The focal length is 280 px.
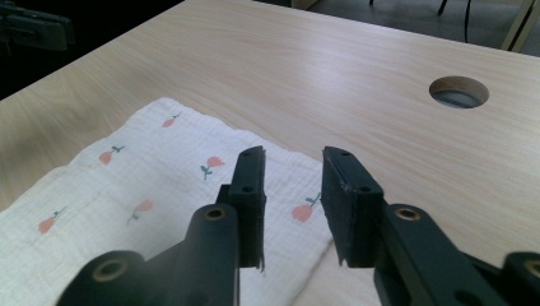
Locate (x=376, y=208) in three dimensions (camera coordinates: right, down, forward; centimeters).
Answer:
(2.9, 1.5, 7.5)

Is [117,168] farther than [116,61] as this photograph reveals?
No

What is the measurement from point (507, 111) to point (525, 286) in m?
0.250

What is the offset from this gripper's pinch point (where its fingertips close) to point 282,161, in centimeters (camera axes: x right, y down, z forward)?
(0.3, 0.1, 13.9)

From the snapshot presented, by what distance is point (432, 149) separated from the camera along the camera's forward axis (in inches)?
8.98

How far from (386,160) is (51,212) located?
0.312 m

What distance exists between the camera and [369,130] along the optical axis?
10.01 inches

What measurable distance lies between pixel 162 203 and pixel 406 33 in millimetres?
344

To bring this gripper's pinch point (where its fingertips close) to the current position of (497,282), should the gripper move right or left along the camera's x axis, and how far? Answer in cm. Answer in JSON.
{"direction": "right", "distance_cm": 4.1}

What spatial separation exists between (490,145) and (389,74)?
0.401 ft

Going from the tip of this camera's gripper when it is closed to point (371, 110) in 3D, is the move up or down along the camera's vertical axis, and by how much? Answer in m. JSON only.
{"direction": "up", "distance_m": 0.048}

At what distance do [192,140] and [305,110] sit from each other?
12.2cm

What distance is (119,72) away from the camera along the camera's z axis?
429mm

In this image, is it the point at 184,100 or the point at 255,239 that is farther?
the point at 184,100

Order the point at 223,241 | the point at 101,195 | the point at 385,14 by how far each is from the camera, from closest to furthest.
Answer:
the point at 223,241 → the point at 101,195 → the point at 385,14

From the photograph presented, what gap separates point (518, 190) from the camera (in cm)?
19.3

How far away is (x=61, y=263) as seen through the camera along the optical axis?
22.4 centimetres

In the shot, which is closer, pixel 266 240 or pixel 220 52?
pixel 266 240

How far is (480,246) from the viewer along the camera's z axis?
0.575ft

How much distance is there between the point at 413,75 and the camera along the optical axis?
0.291 metres

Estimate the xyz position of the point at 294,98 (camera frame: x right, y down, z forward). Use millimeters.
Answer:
(28, -59, 304)

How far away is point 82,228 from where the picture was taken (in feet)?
0.797

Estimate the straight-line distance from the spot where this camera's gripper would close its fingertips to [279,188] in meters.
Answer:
0.123

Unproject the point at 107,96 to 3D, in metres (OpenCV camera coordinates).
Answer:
(-0.228, -0.079, 0.388)

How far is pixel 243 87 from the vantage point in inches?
13.27

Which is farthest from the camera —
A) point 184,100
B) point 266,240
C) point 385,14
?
point 385,14

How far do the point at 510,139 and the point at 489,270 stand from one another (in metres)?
0.216
